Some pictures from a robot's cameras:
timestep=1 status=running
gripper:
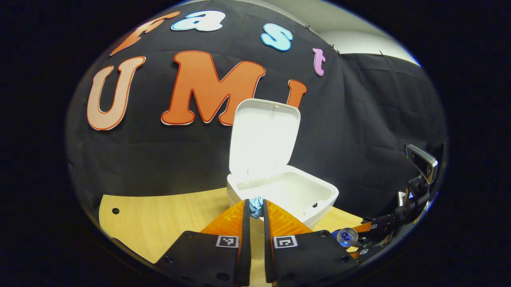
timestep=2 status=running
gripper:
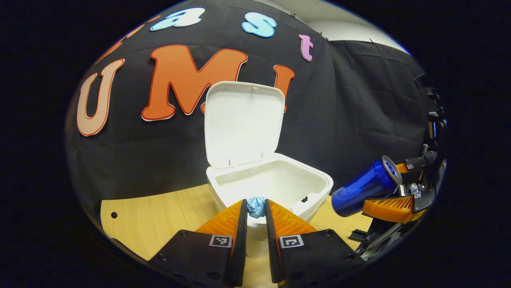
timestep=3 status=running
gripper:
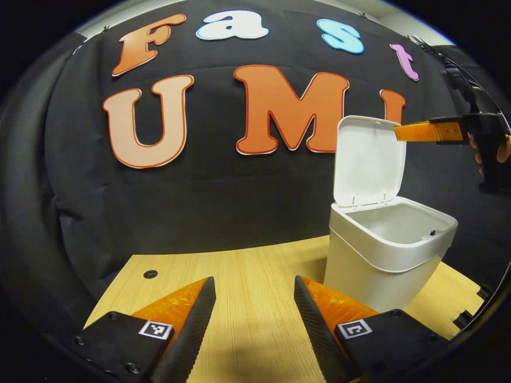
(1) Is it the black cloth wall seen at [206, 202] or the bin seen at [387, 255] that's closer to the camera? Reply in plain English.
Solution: Out of the black cloth wall seen at [206, 202] and the bin seen at [387, 255], closest to the camera is the bin.
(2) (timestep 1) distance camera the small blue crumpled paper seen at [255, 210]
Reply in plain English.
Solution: The distance between the lens and the small blue crumpled paper seen at [255, 210] is 12cm.
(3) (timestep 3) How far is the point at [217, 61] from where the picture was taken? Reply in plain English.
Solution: Looking through the camera, the point at [217, 61] is about 40cm away.
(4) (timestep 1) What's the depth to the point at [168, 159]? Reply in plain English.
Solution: The point at [168, 159] lies at roughly 39cm from the camera.
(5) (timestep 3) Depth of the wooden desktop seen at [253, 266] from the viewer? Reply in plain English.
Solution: Looking through the camera, the wooden desktop seen at [253, 266] is about 56cm away.
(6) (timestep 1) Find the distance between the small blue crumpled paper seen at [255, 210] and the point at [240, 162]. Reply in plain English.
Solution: A straight line from the small blue crumpled paper seen at [255, 210] to the point at [240, 162] would be 17cm long.
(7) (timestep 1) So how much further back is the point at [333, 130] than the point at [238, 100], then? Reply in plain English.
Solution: The difference in camera distance, the point at [333, 130] minus the point at [238, 100], is 38cm.
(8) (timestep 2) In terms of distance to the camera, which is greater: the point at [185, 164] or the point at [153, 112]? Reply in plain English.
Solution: Comparing the point at [185, 164] with the point at [153, 112], the object at greater depth is the point at [185, 164].
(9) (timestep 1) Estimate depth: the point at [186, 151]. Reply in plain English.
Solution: As far as I can tell, the point at [186, 151] is 43cm from the camera.
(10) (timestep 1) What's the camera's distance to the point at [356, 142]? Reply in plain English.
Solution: The point at [356, 142] appears at a camera distance of 71cm.
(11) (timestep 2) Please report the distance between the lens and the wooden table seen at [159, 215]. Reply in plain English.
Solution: The wooden table seen at [159, 215] sits 32cm from the camera.
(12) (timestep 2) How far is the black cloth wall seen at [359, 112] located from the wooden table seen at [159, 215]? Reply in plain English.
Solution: The wooden table seen at [159, 215] lies at a distance from the black cloth wall seen at [359, 112] of about 126cm.
